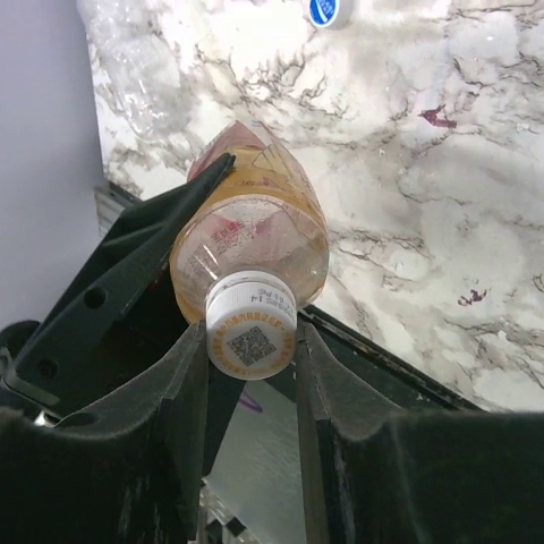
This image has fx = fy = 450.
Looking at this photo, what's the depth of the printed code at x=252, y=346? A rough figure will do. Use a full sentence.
Measured from the camera, the printed code at x=252, y=346 is 0.14 metres away.
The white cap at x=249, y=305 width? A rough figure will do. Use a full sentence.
To grasp the white cap at x=249, y=305, the gripper must open about 0.03 metres.
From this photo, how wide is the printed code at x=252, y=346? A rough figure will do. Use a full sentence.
The real-world width of the printed code at x=252, y=346 is close to 0.01 metres.
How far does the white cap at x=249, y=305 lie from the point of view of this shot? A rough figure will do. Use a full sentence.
Along the camera's viewing axis, the white cap at x=249, y=305 is 0.13 metres out.
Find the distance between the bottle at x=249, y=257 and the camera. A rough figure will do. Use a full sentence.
By my estimate, the bottle at x=249, y=257 is 0.16 metres from the camera.
